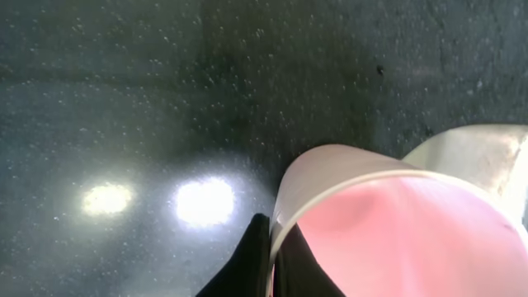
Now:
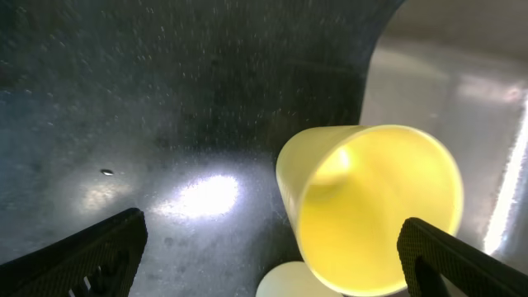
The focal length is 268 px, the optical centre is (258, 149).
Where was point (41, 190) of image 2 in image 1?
out of view
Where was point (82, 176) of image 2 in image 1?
out of view
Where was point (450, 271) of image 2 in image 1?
on the gripper
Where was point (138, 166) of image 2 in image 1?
out of view
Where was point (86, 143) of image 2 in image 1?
out of view
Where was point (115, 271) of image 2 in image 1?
on the gripper
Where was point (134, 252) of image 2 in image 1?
on the gripper
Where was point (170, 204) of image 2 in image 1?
out of view
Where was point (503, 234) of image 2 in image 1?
out of view
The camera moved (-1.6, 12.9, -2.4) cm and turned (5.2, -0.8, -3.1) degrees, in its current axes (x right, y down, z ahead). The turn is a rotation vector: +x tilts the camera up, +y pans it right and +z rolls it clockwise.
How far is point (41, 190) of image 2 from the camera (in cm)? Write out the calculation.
Match in image 1: out of view, so can't triangulate
Depth by eye ≈ 16.1 cm
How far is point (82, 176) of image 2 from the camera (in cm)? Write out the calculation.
Match in image 1: out of view, so can't triangulate
Depth by eye ≈ 16.4 cm
